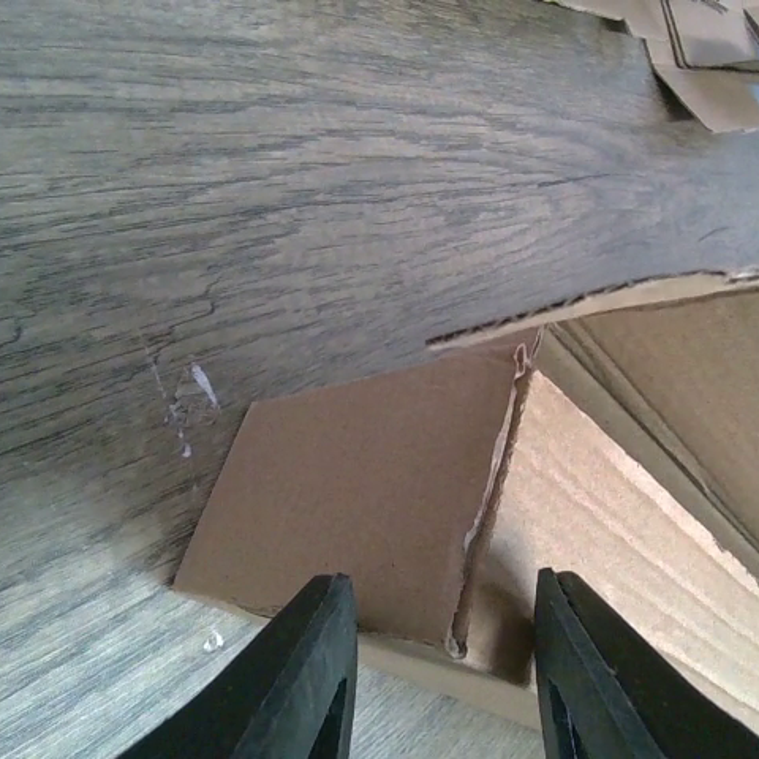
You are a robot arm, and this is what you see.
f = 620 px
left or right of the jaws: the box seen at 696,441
right

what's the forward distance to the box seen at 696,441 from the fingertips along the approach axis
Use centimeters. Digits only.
5.7

